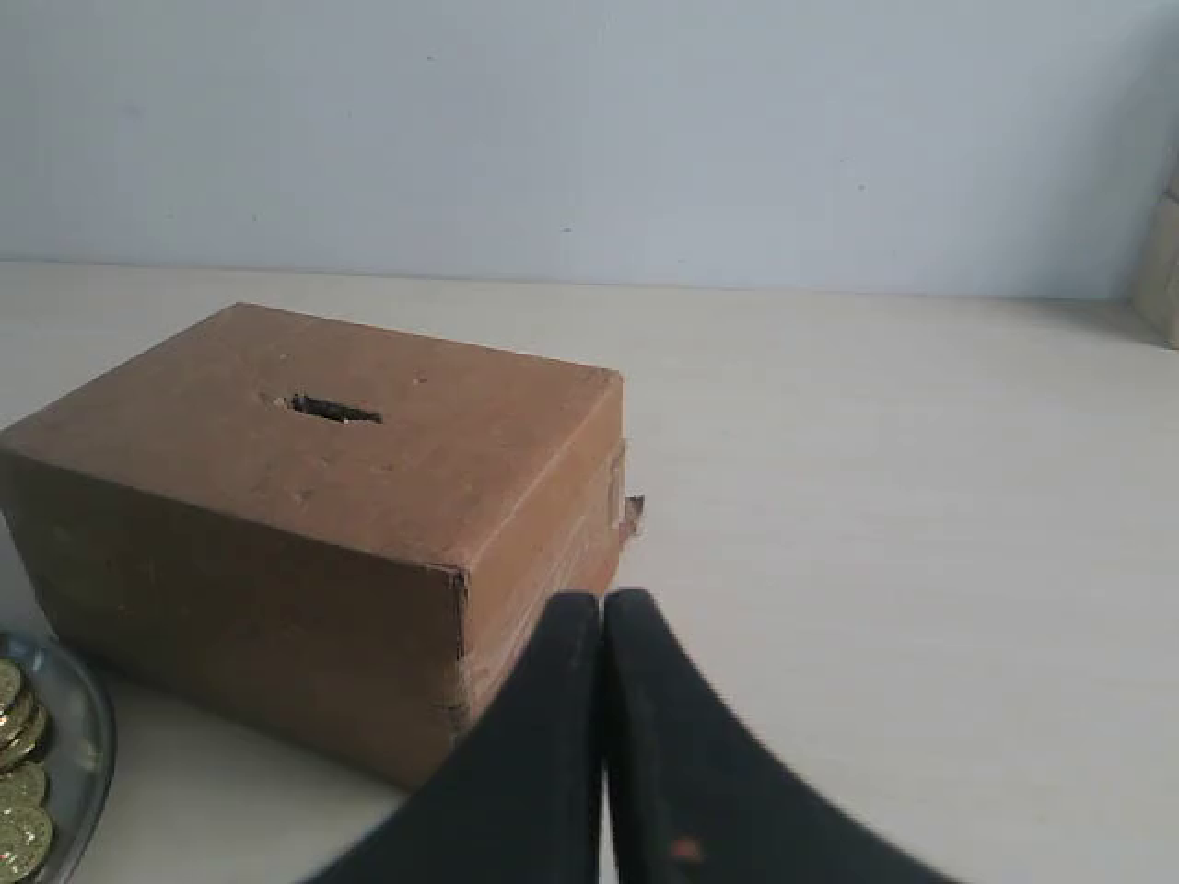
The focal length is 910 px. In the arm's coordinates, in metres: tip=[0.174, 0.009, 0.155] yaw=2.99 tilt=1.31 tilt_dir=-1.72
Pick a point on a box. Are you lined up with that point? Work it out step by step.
Box: at (312, 516)
Going straight down, the gripper lands: below the image
Error right in the image ≈ -0.085 m
Error up in the image ≈ 0.136 m
Image right, in the arm's axes = (cos(yaw), sin(yaw)) = (cos(2.99), sin(2.99)) = (-0.989, 0.151)
Image up, in the arm's axes = (-sin(yaw), cos(yaw)) = (-0.151, -0.989)
Move = error right * image right + error up * image up = -0.085 * (-0.989, 0.151) + 0.136 * (-0.151, -0.989) = (0.064, -0.147) m
New position = tip + move = (0.174, 0.009) + (0.064, -0.147) = (0.238, -0.138) m
Length of the move = sqrt(0.064^2 + (-0.147)^2) = 0.160 m
Lined up (within 0.02 m)? 0.160 >= 0.02, so no
